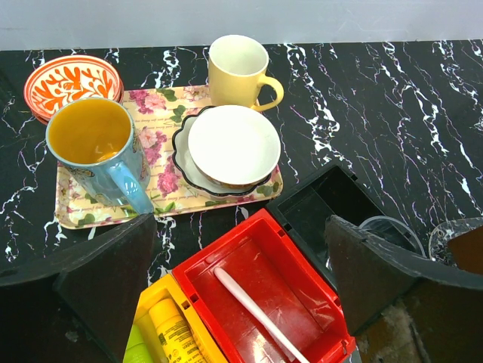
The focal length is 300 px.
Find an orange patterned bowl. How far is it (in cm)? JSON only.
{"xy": [69, 79], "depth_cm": 41.2}
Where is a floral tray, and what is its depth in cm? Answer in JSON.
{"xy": [158, 111], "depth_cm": 46.1}
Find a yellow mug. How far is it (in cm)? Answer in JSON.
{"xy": [238, 58], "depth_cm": 42.1}
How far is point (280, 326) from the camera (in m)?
0.35
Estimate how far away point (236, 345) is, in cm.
33.1
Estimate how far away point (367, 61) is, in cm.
58.5
